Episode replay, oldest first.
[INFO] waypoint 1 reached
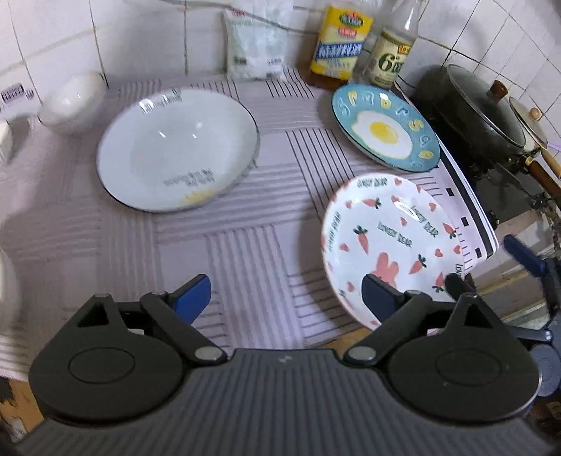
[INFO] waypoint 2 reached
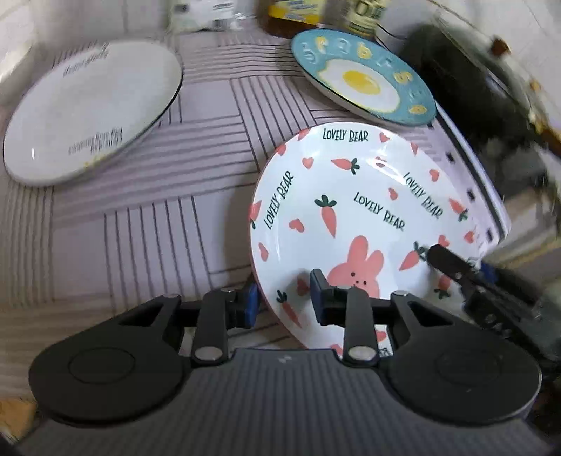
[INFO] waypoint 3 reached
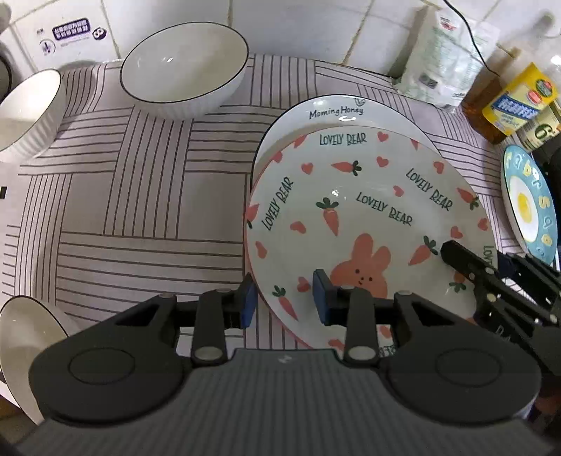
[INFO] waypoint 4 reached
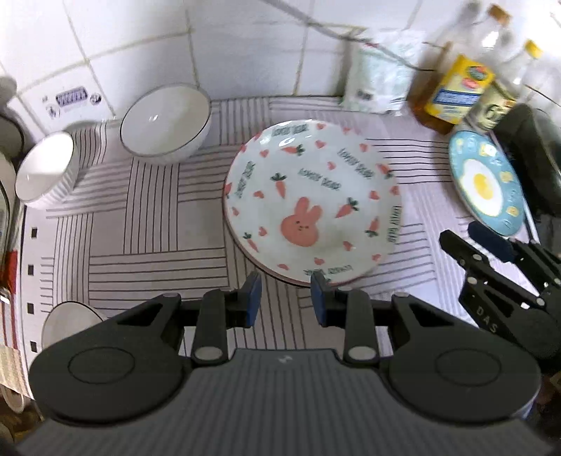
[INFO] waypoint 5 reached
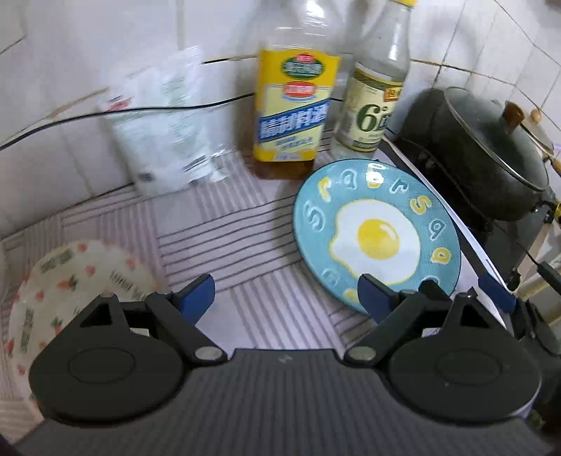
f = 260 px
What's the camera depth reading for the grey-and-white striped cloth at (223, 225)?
~26.9 centimetres

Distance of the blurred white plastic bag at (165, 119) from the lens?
~21.2 centimetres

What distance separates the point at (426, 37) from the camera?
~30.2 centimetres

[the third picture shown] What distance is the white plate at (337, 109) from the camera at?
~22.1 centimetres

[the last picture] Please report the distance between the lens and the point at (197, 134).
~23.8 centimetres

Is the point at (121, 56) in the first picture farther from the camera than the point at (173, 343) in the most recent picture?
Yes

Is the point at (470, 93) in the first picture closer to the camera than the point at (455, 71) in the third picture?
No

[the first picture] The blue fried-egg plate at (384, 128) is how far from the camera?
~39.4 centimetres

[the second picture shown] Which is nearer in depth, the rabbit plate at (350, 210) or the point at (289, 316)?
The point at (289, 316)

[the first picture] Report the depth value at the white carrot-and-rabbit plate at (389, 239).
~29.7 centimetres

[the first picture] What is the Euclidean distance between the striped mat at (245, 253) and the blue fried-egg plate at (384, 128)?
~30.3 centimetres

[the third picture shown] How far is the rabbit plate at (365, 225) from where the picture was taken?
~19.5 centimetres

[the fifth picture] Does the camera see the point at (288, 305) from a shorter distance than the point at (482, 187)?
Yes

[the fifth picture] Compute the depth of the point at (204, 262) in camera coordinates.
~24.3 centimetres

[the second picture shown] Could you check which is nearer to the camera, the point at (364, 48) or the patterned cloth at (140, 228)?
The patterned cloth at (140, 228)

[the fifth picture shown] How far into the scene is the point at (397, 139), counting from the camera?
~48.6 centimetres

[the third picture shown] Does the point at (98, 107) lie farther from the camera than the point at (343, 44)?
No

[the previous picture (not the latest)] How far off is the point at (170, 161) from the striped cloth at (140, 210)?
~7.5 centimetres

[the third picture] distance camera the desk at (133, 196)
~20.3 centimetres

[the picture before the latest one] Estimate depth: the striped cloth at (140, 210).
~28.8 centimetres

